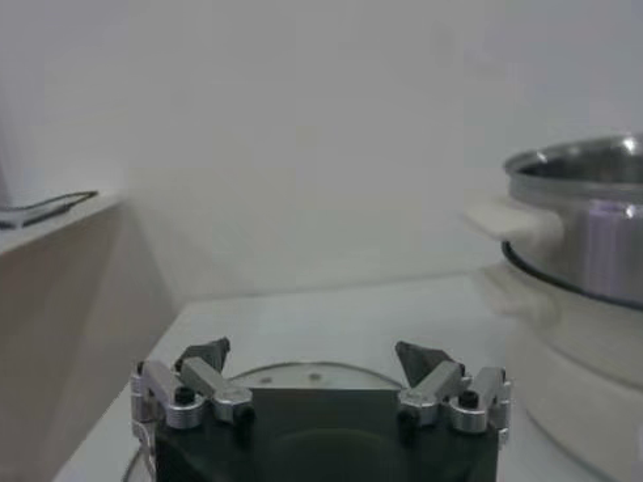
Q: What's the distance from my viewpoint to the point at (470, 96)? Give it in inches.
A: 25.5 inches
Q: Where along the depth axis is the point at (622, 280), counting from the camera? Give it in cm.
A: 26.5 centimetres
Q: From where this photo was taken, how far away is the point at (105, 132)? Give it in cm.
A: 67.3 centimetres
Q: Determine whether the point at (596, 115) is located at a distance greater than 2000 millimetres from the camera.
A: nope
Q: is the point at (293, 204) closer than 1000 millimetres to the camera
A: yep
